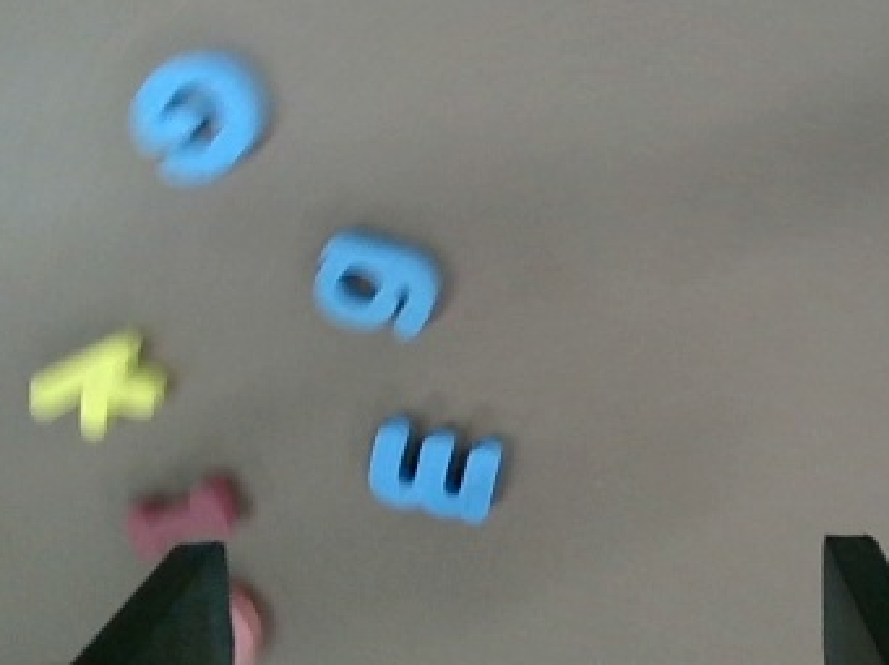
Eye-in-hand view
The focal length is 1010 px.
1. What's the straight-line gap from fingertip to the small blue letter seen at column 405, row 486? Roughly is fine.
14 cm
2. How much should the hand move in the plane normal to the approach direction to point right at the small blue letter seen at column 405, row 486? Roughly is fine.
left 4 cm, then down 4 cm
